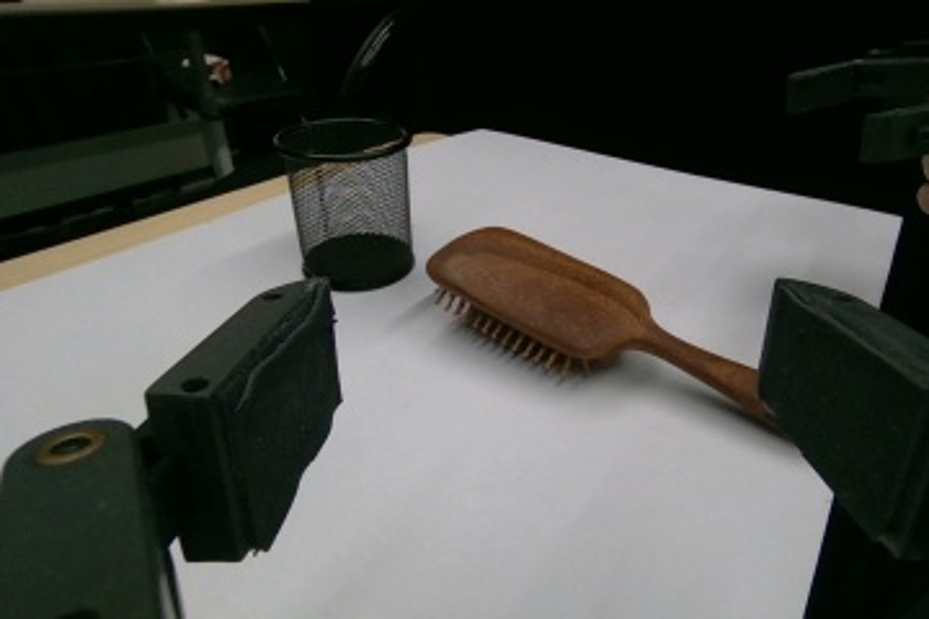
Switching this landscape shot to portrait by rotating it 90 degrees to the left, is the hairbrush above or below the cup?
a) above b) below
a
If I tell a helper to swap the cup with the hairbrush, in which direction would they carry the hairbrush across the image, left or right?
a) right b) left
b
